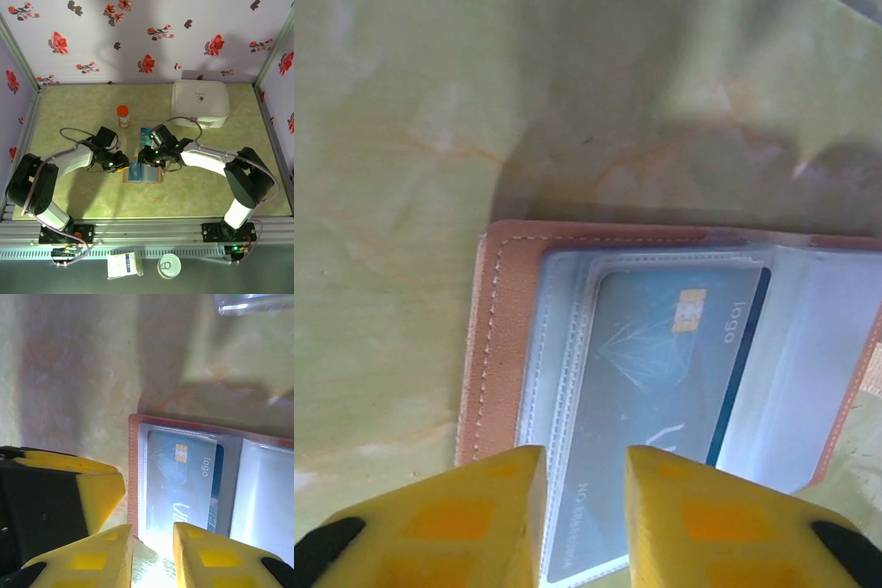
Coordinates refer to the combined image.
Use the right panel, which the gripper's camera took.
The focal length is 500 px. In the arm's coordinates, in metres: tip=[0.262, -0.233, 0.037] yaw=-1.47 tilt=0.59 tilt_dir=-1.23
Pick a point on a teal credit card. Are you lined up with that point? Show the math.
Teal credit card: pixel (661, 385)
Spot straight below the gripper: (544, 398)
Offset right in the picture ≈ 0.031 m
Offset up in the picture ≈ -0.005 m (measured parallel to the ground, though from here the point appears above the landing spot)
Picture right, in the arm's axes = (cos(yaw), sin(yaw)) = (cos(-1.47), sin(-1.47)) = (0.101, -0.995)
Picture up, in the arm's axes = (-sin(yaw), cos(yaw)) = (0.995, 0.101)
Move = offset right × picture right + offset up × picture up = 0.031 × (0.101, -0.995) + (-0.005) × (0.995, 0.101) = (-0.002, -0.031) m
Goal = tip + move = (0.262, -0.233) + (-0.002, -0.031) = (0.260, -0.264) m
Length of the move = √((-0.002)² + (-0.031)²) = 0.031 m
Lined up (within 0.02 m)? 0.031 ≥ 0.02, so no
